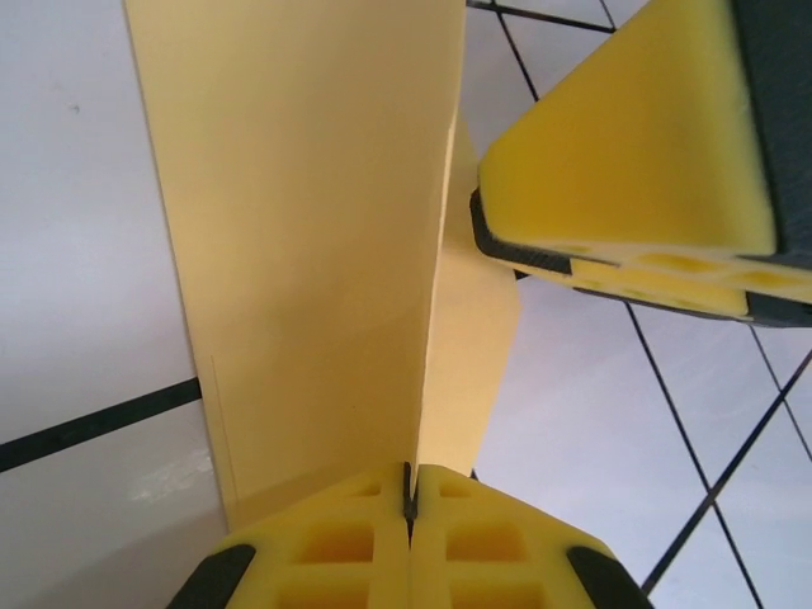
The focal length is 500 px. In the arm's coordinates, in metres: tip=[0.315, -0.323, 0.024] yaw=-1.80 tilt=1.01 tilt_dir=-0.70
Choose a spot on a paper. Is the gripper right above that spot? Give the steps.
Paper: pixel (305, 229)
Going straight down, the gripper lands at: (368, 492)
Offset right in the image ≈ -0.021 m
Offset up in the image ≈ 0.056 m
Image right, in the arm's axes = (cos(yaw), sin(yaw)) = (cos(-1.80), sin(-1.80)) = (-0.227, -0.974)
Image up, in the arm's axes = (-sin(yaw), cos(yaw)) = (0.974, -0.227)
Move = offset right × image right + offset up × image up = -0.021 × (-0.227, -0.974) + 0.056 × (0.974, -0.227) = (0.059, 0.008) m
New position = tip + move = (0.315, -0.323) + (0.059, 0.008) = (0.374, -0.315) m
Length of the move = √(0.059² + 0.008²) = 0.060 m
Lined up (within 0.02 m)? 0.060 ≥ 0.02, so no
